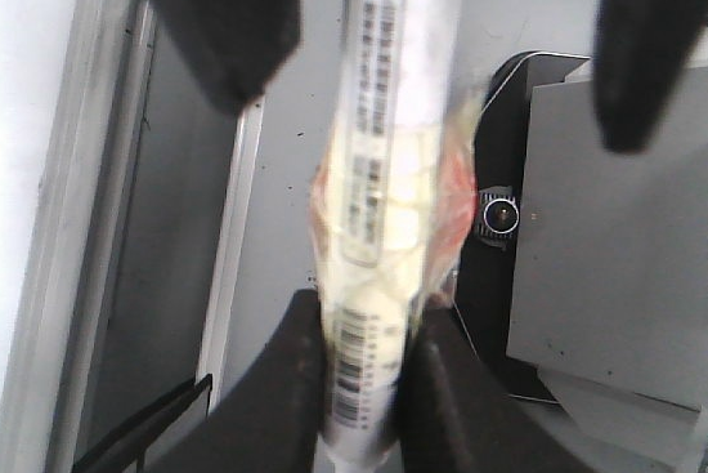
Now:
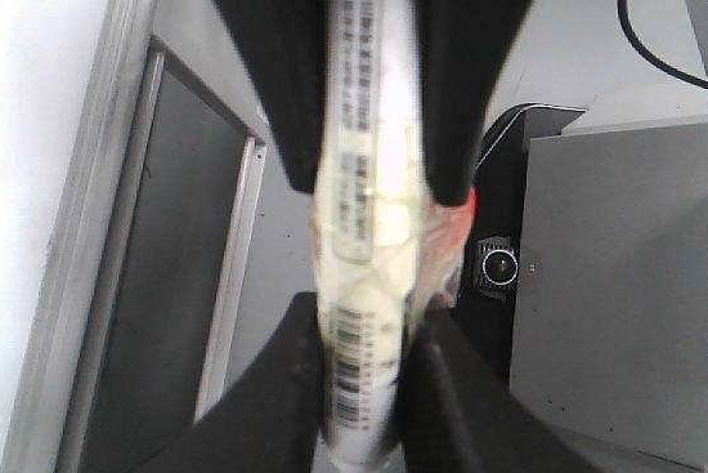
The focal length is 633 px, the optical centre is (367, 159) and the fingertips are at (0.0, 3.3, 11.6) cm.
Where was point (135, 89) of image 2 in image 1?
[123, 27]
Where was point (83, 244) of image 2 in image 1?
[74, 186]
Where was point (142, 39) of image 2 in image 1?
out of view
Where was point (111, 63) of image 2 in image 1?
out of view
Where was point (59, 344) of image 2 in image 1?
[55, 288]
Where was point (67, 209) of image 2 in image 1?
[56, 150]
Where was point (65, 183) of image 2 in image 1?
[52, 123]
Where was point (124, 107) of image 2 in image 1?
[111, 46]
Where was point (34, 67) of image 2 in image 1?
[13, 3]
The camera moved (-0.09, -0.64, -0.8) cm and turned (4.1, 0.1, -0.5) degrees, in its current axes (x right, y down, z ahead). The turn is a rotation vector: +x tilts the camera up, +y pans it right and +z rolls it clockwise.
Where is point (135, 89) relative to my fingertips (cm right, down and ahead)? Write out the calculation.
Match in image 1: (123, 27)
Lens distortion: small
Corrected for the turn = (123, 27) rotated by (-4.1, -0.1, 0.5) degrees = (126, 71)
Disparity in y = 71 − 89 = -18 px
Pixels from centre = 71 − 159 = -88 px
Depth = (focal length × move down − pixels from centre × move ahead) ÷ disparity = (633 × (-0.64) − (-88) × (-0.8)) ÷ (-18) = (-405.12 − 70.4) ÷ (-18) = -475.52 ÷ (-18) = 26.4 cm
Right of the camera = (x − centre x) × depth ÷ focal length = (135 − 367) × 26.4 ÷ 633 = -9.7 cm
Down from the camera = (y − centre y) × depth ÷ focal length = (89 − 159) × 26.4 ÷ 633 = -2.9 cm
Offset = (right, down, depth) − fingertips = (-9.7, -2.9, 26.4) − (0.0, 3.3, 11.6) = (-9.7, -6.2, 14.8) cm
Between the fingers? no
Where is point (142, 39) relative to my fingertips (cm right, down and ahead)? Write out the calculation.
Match in image 1: out of view, so can't triangulate
Depth ≈ 27.1 cm
Right of the camera = (x − centre x) × depth ÷ focal length = (142 − 367) × 27.1 ÷ 633 = -9.6 cm
Down from the camera = (y − centre y) × depth ÷ focal length = (39 − 159) × 27.1 ÷ 633 = -5.1 cm
Offset = (right, down, depth) − fingertips = (-9.6, -5.1, 27.1) − (0.0, 3.3, 11.6) = (-9.6, -8.4, 15.5) cm
Between the fingers? no
